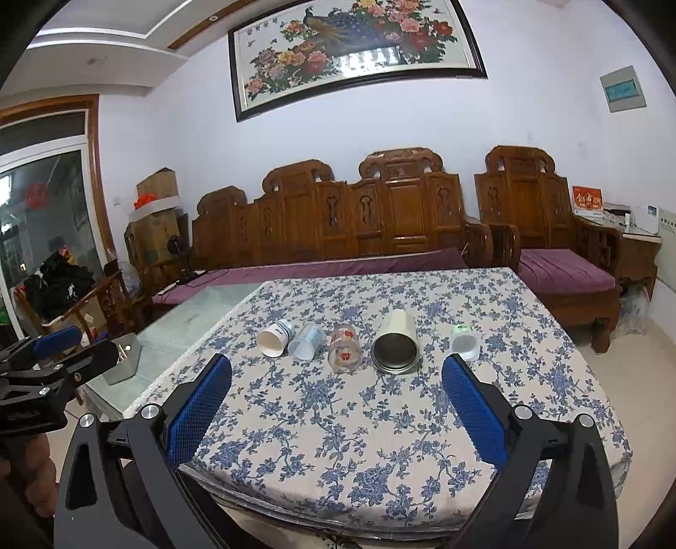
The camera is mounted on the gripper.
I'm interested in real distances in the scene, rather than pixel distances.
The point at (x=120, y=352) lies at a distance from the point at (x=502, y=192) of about 7ft.
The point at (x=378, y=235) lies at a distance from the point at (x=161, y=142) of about 8ft.
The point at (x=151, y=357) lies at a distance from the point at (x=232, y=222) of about 5ft.
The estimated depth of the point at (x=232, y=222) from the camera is 6ft.
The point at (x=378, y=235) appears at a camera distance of 5ft.
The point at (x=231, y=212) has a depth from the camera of 6ft.
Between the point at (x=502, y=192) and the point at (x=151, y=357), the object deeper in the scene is the point at (x=502, y=192).
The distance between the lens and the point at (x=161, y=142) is 6ft.
